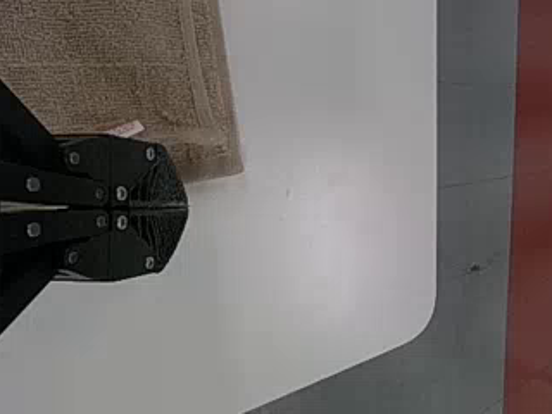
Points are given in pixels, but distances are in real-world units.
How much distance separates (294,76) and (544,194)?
2.187 meters

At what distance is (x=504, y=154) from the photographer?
1.681 meters

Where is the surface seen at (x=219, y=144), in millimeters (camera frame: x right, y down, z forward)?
(-35, -40, 241)

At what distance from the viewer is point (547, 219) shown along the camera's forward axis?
1.941 m

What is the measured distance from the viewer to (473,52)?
1500 millimetres

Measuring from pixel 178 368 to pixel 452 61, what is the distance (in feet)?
5.215

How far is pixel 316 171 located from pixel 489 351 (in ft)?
6.618

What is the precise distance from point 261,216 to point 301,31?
0.132 metres

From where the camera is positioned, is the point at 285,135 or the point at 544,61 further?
the point at 544,61

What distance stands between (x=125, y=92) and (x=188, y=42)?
1.90 inches

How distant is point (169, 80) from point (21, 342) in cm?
16.3

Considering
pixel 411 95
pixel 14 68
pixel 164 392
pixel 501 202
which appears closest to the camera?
pixel 14 68

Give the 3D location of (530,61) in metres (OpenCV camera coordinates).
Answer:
(1.240, -0.713, 1.698)

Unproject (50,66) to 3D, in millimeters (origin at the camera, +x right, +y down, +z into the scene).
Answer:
(-112, -71, 198)

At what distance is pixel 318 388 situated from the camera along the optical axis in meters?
1.332

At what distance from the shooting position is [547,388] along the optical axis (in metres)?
2.174

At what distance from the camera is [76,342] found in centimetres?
22.1

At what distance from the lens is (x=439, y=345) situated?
5.304ft

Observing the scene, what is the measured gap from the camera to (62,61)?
20.0cm

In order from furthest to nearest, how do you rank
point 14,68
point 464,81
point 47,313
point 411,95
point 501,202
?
point 501,202, point 464,81, point 411,95, point 47,313, point 14,68

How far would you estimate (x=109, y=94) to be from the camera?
0.211 m

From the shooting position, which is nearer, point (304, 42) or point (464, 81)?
point (304, 42)
